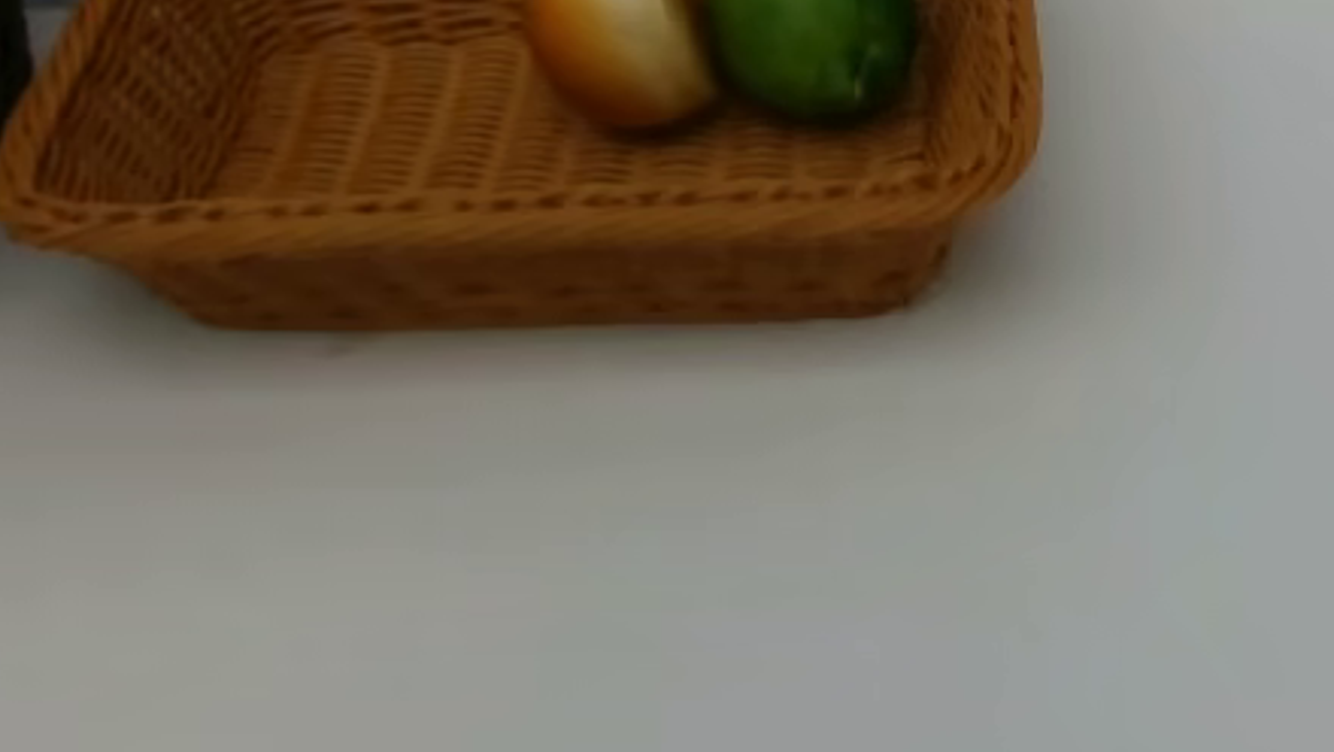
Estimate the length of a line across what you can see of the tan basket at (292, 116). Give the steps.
Real size ≈ 27.8 cm
Edge pixels: (15, 112), (1039, 66)
Apparent size = sqrt((1039 - 15)^2 + (112 - 66)^2) = 1025 px
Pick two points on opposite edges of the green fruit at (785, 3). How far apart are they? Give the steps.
Real size ≈ 6.1 cm
Edge pixels: (707, 3), (914, 3)
Apparent size = 914 - 707 = 207 px
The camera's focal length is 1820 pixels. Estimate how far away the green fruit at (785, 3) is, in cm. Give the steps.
Depth = focal length * real size / apparent size = 1820 * 6.1 / 207 = 53.6 cm
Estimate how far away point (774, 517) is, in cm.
46.5
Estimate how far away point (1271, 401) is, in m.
0.479
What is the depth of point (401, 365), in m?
0.515
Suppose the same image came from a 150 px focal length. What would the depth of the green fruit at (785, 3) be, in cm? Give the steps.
Depth = focal length * real size / apparent size = 150 * 6.1 / 207 = 4.4 cm
